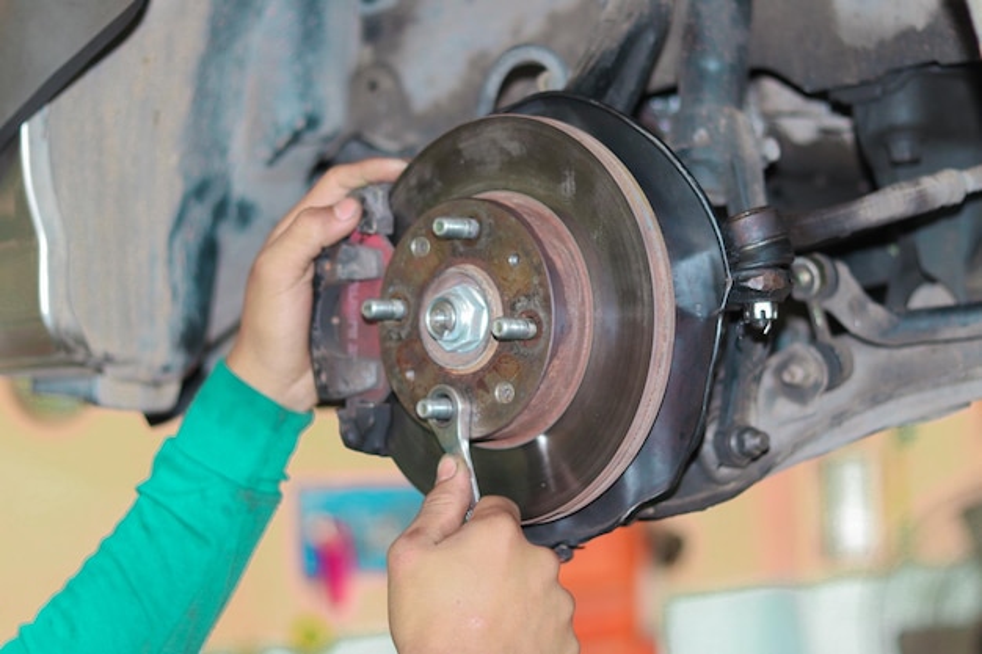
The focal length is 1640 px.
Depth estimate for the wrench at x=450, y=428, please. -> Close to 92.1 cm.
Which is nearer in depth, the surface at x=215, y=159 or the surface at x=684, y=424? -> Closer: the surface at x=684, y=424
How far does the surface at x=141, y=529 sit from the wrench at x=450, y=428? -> The distance is about 34.4 cm.
